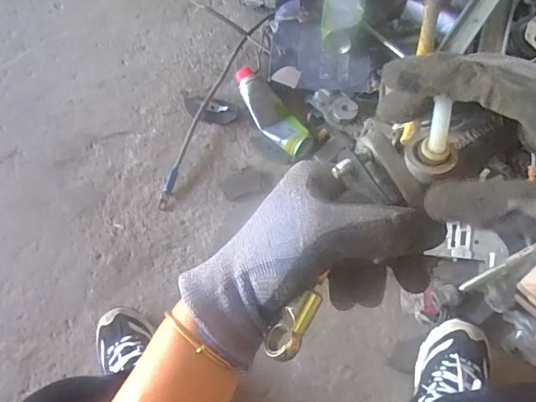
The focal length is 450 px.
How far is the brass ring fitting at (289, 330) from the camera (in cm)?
23.1
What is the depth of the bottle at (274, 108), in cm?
87.4
